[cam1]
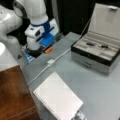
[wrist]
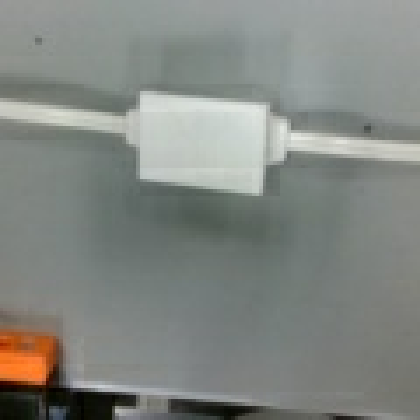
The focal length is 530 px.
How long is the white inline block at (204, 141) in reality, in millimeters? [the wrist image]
about 43 millimetres

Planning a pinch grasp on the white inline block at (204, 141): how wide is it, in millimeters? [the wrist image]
about 30 millimetres

